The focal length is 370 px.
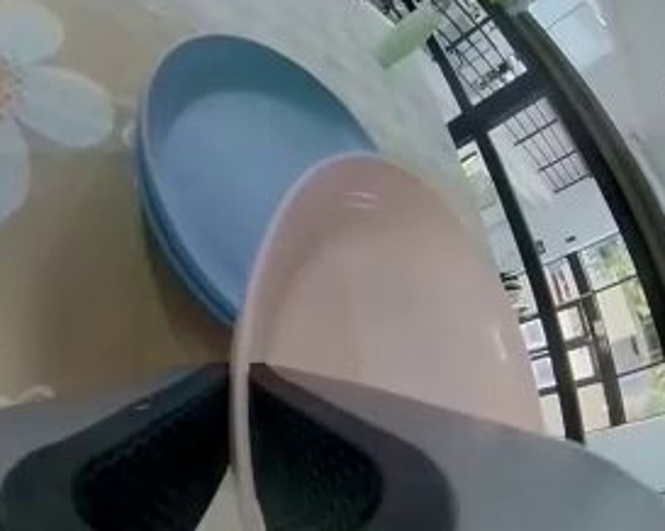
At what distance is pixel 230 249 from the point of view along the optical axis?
0.748 ft

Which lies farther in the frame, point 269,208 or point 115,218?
point 269,208

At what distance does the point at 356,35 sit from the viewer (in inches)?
22.74

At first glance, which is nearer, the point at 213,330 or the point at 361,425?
the point at 361,425

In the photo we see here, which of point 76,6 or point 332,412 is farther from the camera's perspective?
point 76,6

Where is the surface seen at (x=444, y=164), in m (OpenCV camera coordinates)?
(0.197, -0.167, 0.625)

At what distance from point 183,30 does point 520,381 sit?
0.367 m

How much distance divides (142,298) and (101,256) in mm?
31

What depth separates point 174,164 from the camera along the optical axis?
0.208 meters

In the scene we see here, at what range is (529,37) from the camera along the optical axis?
26.44 inches

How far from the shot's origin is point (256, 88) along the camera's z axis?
0.921 feet

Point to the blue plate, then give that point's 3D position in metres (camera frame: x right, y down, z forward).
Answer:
(210, 174), at (-0.081, -0.060, 0.232)

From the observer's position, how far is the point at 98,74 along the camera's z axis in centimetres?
18.9

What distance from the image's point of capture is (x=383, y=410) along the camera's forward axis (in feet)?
0.306

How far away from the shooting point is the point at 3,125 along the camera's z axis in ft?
0.447

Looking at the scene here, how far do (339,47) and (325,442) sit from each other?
0.554 m

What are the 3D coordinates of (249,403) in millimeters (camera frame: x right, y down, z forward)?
(-23, 41, 107)

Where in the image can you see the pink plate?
[390, 295]

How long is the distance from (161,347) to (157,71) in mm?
157
